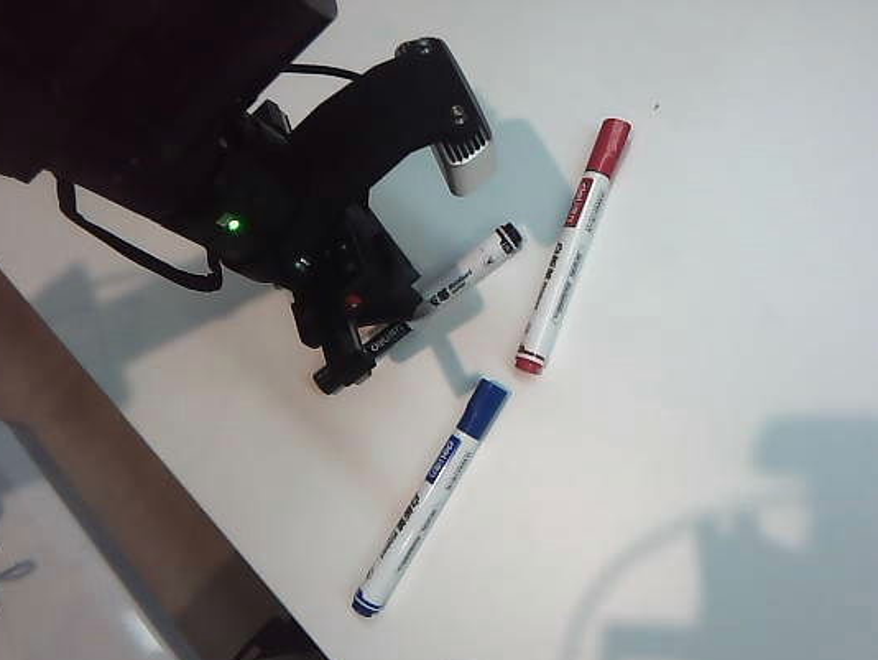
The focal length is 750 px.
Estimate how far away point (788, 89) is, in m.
0.396
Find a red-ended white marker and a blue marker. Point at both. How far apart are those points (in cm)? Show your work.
Red-ended white marker: at (573, 246), depth ≈ 40.2 cm
Blue marker: at (489, 395), depth ≈ 40.2 cm
Difference across the image ≈ 9.2 cm
Depth difference = 40.2 - 40.2 = 0.0 cm
Distance = √(difference across the image² + depth difference²) = √(9.2² + 0.0²) = 9.2 cm
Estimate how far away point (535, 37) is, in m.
0.441
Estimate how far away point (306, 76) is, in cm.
48.1
